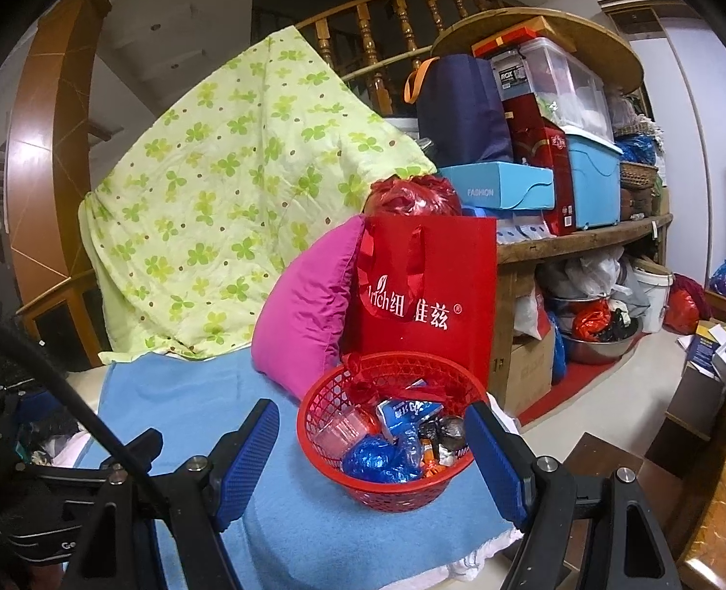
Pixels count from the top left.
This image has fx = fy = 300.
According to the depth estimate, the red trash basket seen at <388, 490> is 24.1 cm from the camera.
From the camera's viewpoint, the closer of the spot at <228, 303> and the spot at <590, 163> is the spot at <590, 163>.
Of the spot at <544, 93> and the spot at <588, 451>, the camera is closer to the spot at <588, 451>.
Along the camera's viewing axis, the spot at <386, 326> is 54.9 cm out.
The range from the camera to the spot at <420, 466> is 30.2 cm.
